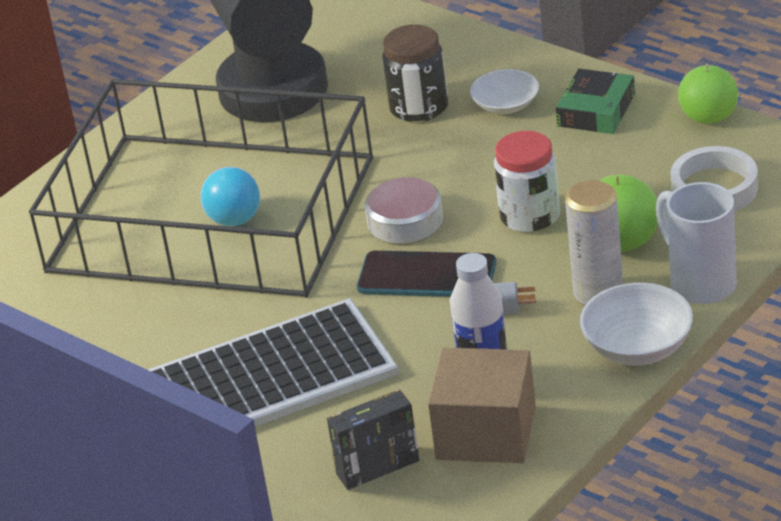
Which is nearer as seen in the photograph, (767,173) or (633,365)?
(633,365)

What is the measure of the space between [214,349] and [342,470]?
10.01 inches

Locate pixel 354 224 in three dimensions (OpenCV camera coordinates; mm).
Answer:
(-40, -40, 2820)

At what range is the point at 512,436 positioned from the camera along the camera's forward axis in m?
2.461

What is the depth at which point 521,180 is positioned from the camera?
2722mm

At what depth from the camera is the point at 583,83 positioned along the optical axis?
293.9cm

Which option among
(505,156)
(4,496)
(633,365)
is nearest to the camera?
(4,496)

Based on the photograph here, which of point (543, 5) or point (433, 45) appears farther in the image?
point (543, 5)

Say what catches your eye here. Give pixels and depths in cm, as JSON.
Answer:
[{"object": "phone", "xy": [413, 273], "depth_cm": 272.6}, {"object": "can", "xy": [403, 210], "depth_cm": 277.2}]

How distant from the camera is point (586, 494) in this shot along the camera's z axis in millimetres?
3606

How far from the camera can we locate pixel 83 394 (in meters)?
2.093

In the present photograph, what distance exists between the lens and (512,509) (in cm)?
243.4

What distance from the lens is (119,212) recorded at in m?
2.887

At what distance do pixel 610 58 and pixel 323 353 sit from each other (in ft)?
6.425

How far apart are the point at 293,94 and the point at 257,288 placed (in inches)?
10.50

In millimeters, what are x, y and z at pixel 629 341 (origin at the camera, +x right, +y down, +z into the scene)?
(246, 84, 2603)

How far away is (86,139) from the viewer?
3.011 meters

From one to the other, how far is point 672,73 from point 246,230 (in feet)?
6.116
